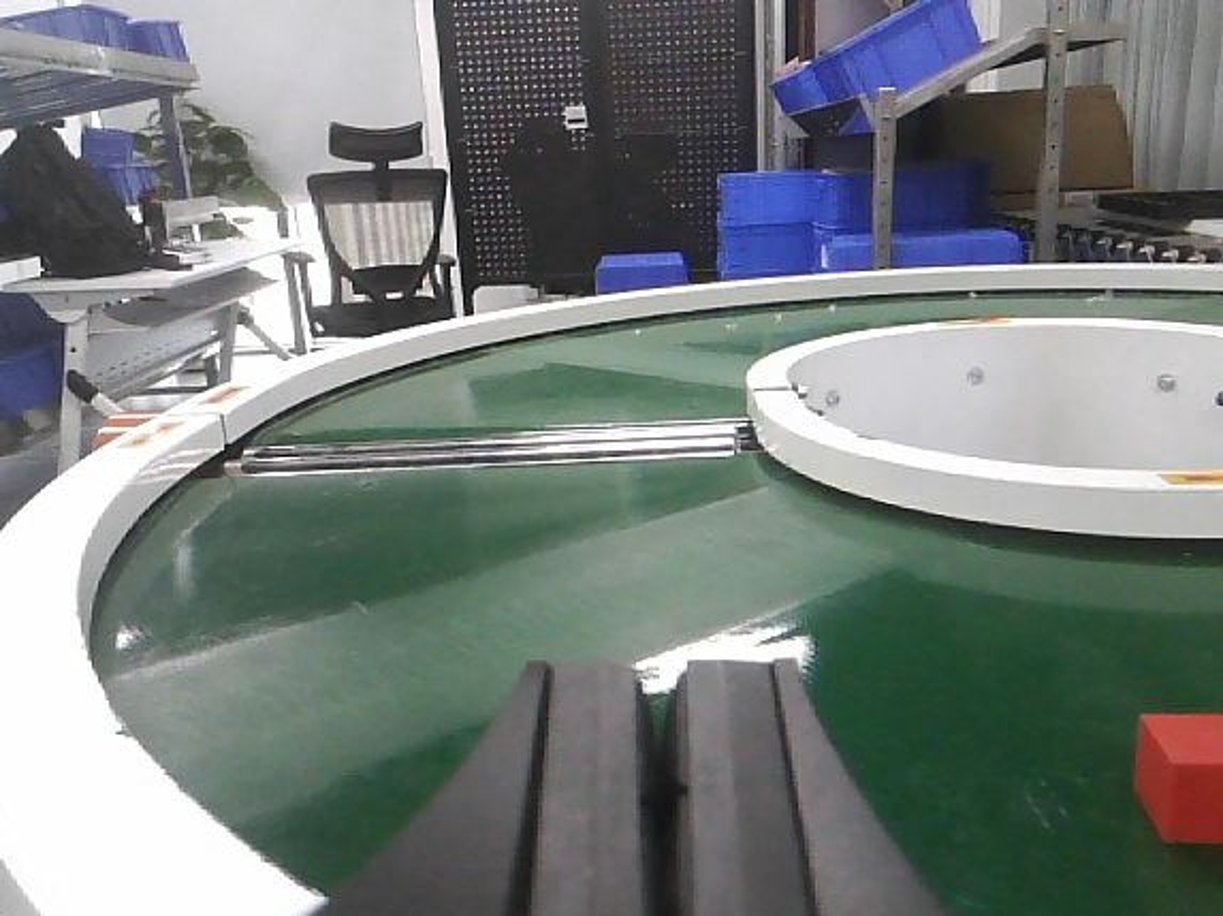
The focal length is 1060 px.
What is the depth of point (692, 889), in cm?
8.3
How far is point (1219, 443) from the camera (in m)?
1.07
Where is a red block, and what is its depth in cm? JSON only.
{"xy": [1202, 774], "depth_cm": 38.1}
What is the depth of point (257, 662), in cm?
56.9
